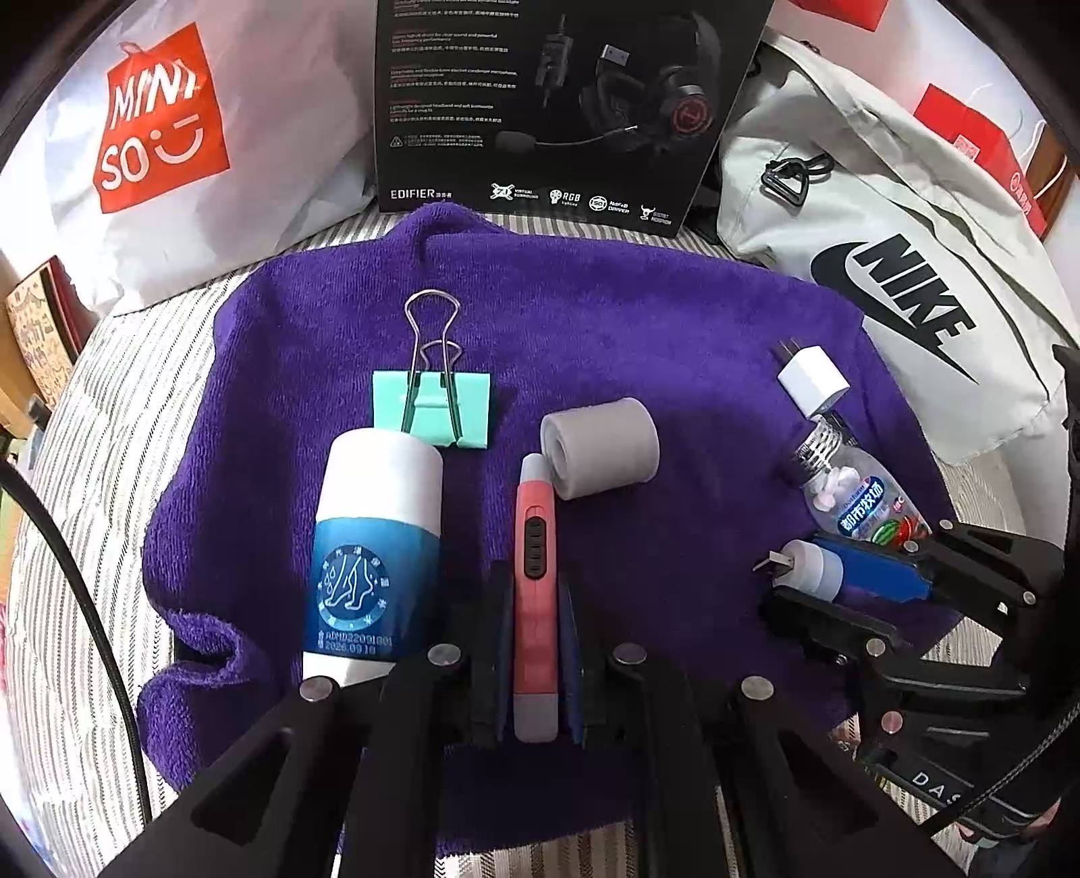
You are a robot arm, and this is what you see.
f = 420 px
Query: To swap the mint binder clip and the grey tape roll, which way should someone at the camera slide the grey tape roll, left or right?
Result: left
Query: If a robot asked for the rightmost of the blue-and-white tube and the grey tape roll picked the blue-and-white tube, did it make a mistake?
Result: yes
